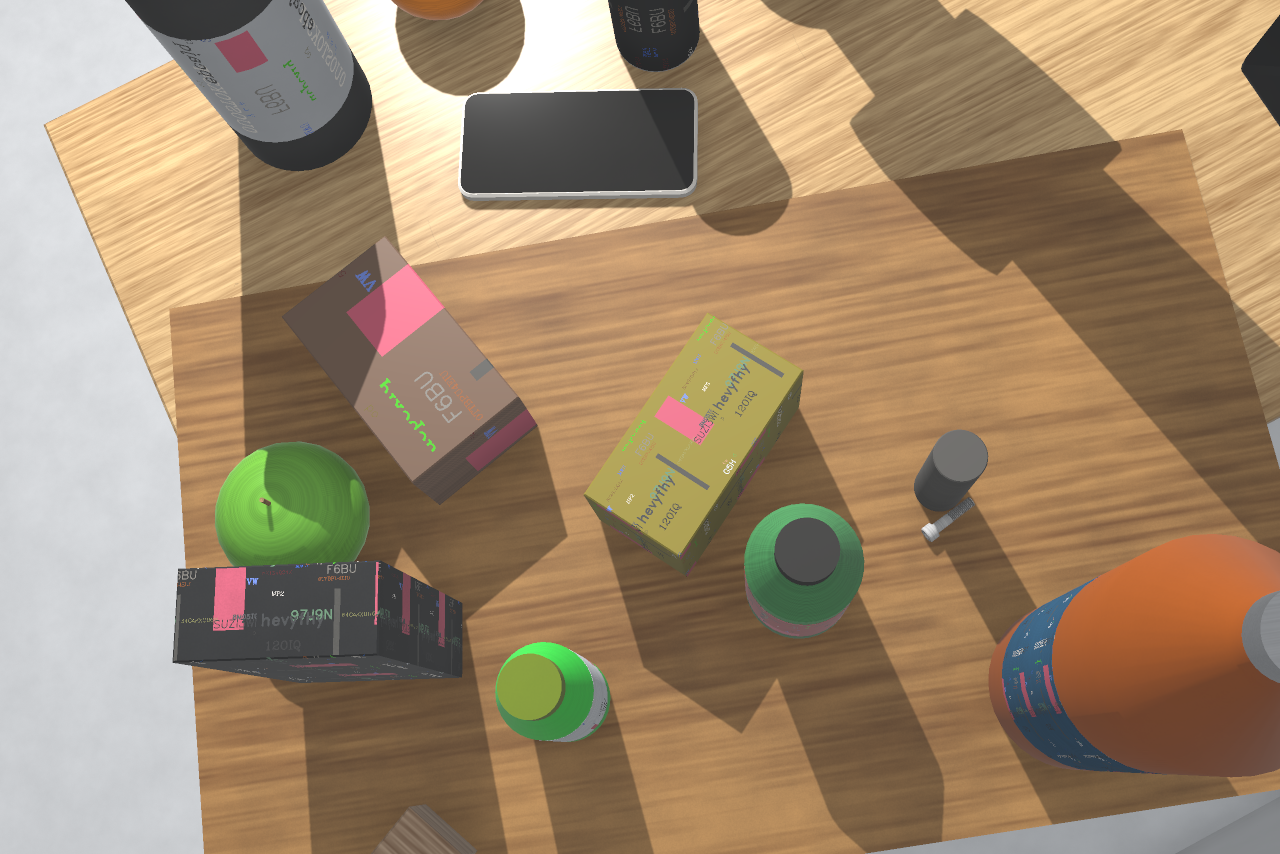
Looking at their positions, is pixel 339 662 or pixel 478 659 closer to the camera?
pixel 339 662

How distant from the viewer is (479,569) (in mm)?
743

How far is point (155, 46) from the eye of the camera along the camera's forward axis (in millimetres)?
1768

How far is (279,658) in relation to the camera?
569 mm

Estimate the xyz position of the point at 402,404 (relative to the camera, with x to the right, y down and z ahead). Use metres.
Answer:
(-0.129, -0.012, 0.703)

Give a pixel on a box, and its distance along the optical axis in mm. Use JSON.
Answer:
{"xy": [410, 371], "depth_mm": 708}

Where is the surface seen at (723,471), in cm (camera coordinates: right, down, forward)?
(4.3, 2.3, 66.7)

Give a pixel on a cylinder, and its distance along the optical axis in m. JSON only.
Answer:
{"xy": [950, 470], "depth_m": 0.652}

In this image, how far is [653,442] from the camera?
67.4 centimetres

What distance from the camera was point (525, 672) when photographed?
0.597 metres

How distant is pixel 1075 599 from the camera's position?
1.810 feet

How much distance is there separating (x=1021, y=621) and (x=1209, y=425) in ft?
0.543

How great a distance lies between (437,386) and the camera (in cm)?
70.4

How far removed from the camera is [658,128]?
2.605 feet

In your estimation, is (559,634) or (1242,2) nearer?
(559,634)

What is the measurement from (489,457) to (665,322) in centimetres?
13.1

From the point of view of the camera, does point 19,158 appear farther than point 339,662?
Yes

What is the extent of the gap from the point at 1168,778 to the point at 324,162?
0.605 metres

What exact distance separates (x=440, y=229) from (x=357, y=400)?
145 mm
